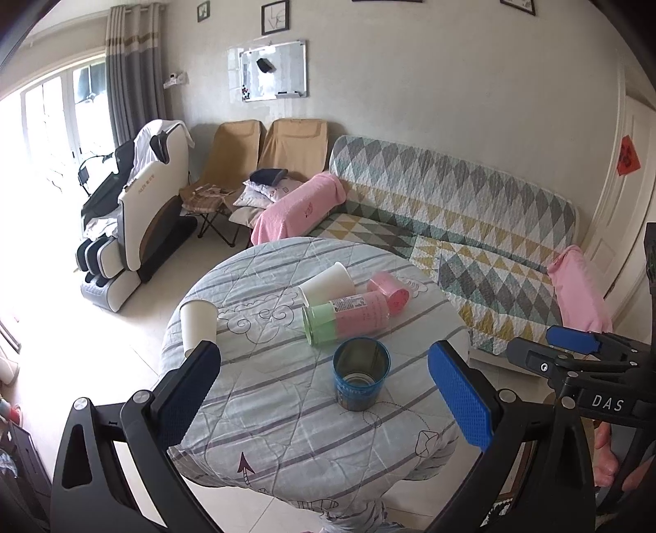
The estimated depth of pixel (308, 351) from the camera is 0.396 m.
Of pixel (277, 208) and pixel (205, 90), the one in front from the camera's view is pixel (277, 208).
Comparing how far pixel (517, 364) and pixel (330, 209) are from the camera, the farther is pixel (330, 209).
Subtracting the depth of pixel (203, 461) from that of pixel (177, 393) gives -0.177 m.
